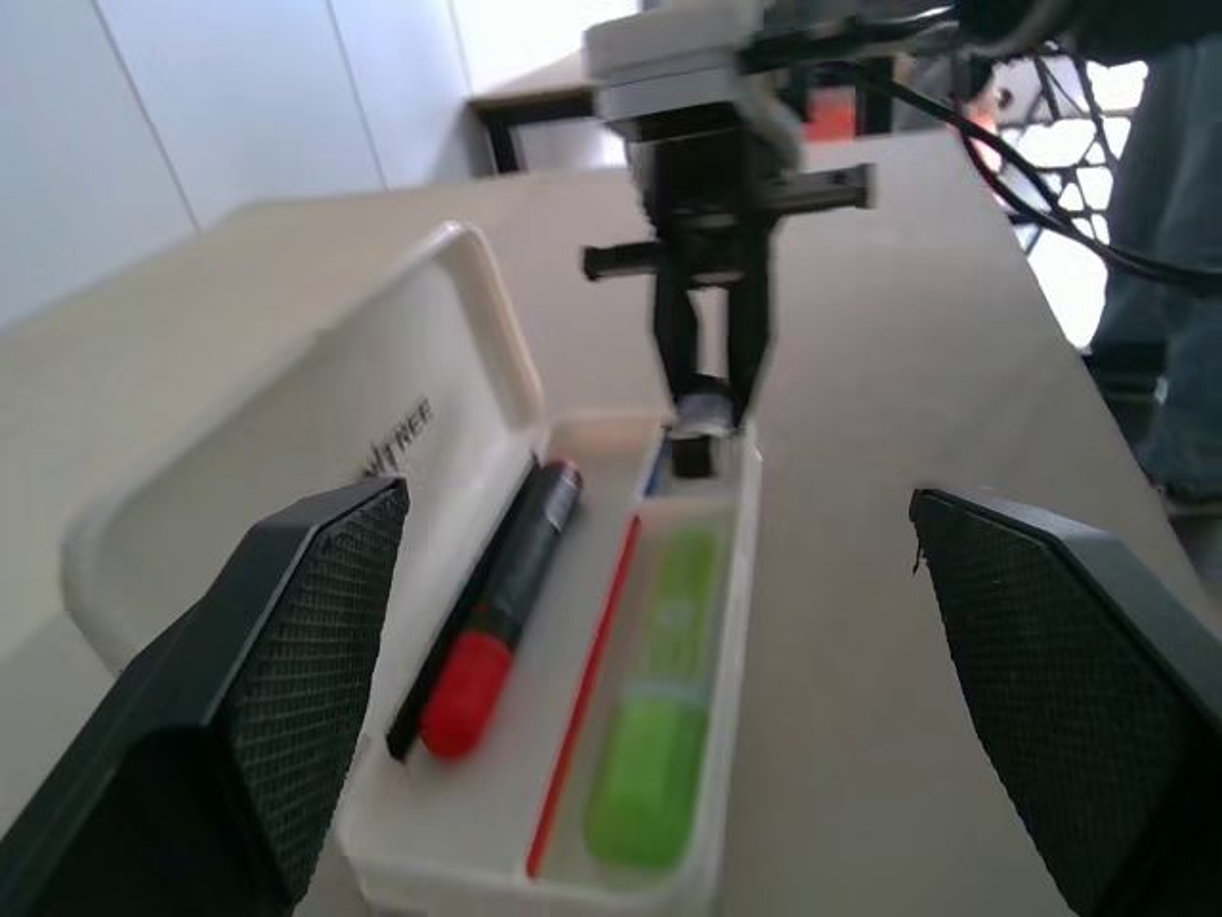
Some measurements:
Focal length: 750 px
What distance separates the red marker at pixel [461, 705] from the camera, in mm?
194 mm
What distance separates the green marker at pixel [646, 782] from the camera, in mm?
169 mm
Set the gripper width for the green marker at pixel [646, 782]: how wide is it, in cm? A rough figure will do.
2 cm
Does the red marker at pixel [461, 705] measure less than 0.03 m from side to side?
yes
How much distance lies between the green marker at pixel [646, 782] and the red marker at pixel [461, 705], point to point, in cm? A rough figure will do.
5 cm
